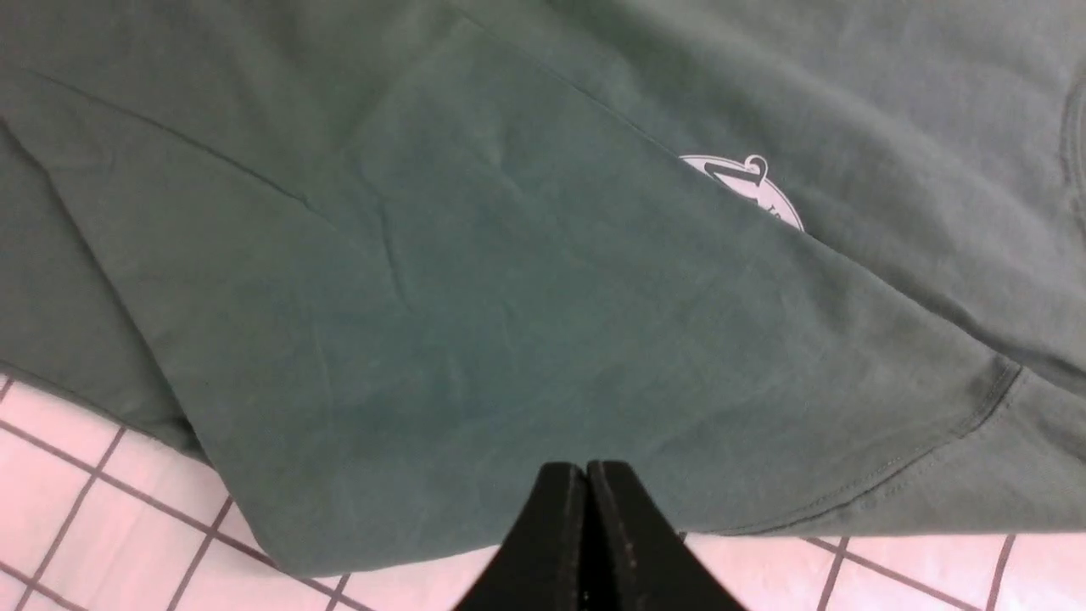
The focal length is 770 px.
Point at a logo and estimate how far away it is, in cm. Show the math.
Pixel: (747, 182)
Edge pixels: (741, 194), (763, 158)
Span in the image = sqrt((763 - 741)**2 + (194 - 158)**2) = 42 px
Real span ~ 1.7 cm
Depth = focal length * real span / span in the image = 770 * 1.7 / 42 = 31.2 cm
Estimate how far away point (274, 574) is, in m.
0.262
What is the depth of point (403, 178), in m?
0.297
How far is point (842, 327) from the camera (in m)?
0.272
